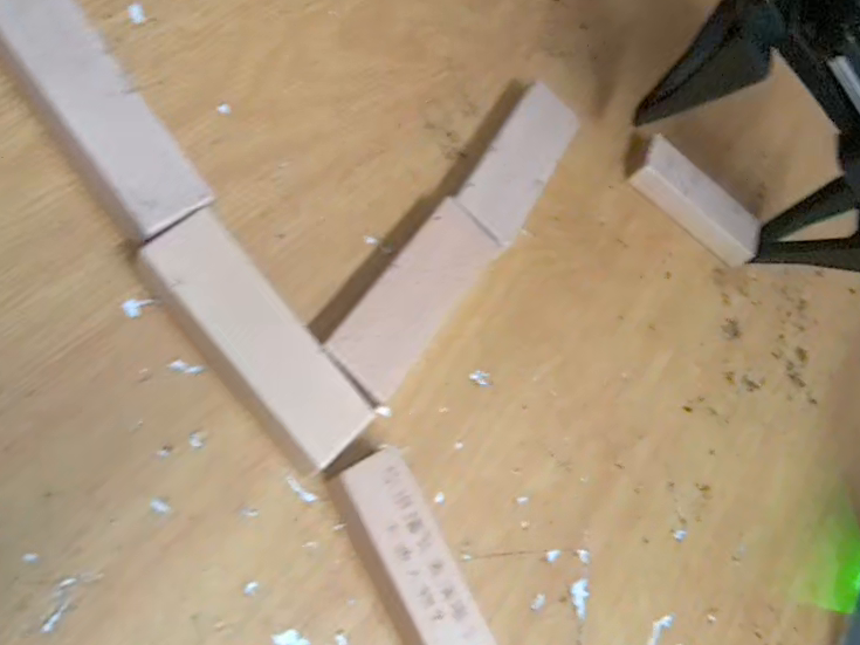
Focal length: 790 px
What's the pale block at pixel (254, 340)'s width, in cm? Best guess: 3.1 cm.
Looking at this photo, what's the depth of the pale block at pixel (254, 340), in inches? About 10.4 in from the camera.
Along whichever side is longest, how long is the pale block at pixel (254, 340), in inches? Maybe 3.5 in.
